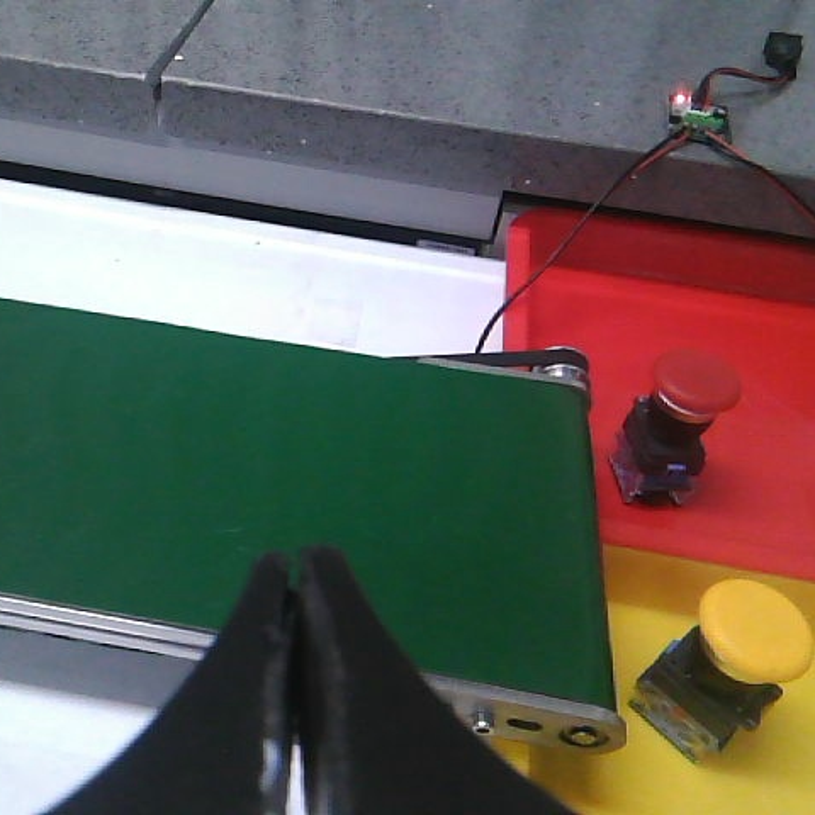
Is the measured width of the yellow button @ (759,637) above 6.4 centimetres? (yes/no)
no

Assess: is the red button @ (698,382) too wide for a finger spread of 8 centimetres? (yes/no)
no

To reach the yellow button @ (759,637), which is stationary, would the red tray @ (637,289) move closer to the camera or farther from the camera?
closer

Is it left or right that the yellow button @ (759,637) needs to move in order to be horizontally centred in the image?
left

which way does the yellow button @ (759,637) move in the image to get to the red tray @ (637,289), up or down?
up

Toward the red button @ (698,382) in the image: is the yellow button @ (759,637) moved up or down?
up

